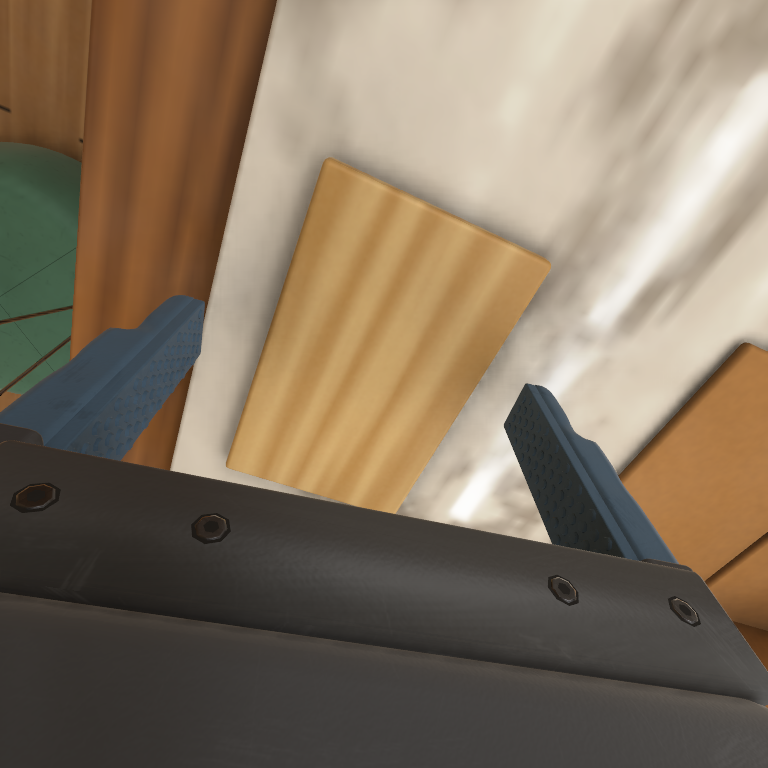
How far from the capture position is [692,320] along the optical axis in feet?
0.535

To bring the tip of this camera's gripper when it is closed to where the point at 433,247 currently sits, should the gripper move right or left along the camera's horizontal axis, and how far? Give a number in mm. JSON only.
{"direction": "right", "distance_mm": 22}

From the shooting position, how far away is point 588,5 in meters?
0.116

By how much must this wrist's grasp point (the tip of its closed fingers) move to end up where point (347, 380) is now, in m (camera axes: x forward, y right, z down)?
(0.013, -0.008, 0.004)

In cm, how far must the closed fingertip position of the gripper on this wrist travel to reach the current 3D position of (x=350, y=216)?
5.0

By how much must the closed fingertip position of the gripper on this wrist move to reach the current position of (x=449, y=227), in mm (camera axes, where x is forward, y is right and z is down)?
(-15, 26, -43)

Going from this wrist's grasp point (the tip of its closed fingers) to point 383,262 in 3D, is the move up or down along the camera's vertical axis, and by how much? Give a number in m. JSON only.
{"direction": "up", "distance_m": 0.034}

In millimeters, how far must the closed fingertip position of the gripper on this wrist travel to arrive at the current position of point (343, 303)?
24

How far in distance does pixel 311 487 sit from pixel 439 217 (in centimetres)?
12.4

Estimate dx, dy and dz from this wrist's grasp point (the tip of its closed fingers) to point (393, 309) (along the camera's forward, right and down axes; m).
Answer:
(-0.002, 0.009, -0.020)

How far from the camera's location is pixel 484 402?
181 mm

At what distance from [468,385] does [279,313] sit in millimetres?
74

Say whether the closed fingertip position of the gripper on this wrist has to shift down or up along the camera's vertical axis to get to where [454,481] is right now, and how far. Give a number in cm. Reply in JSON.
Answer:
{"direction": "down", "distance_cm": 5.1}

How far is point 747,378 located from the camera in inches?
6.69

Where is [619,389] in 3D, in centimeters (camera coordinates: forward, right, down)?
(17.8, 9.6, 0.2)

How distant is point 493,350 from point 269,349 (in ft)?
0.267

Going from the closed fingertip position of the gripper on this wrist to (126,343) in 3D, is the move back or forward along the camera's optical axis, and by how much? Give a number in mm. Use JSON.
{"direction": "back", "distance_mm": 47}

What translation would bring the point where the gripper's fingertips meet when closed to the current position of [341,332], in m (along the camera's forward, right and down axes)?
(0.003, -0.009, -0.013)

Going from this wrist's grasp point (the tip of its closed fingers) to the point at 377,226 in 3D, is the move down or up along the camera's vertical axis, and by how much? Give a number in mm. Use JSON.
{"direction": "up", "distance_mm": 44}

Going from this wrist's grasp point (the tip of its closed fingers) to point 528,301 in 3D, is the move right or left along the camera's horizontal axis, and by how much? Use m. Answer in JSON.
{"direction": "right", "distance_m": 0.055}
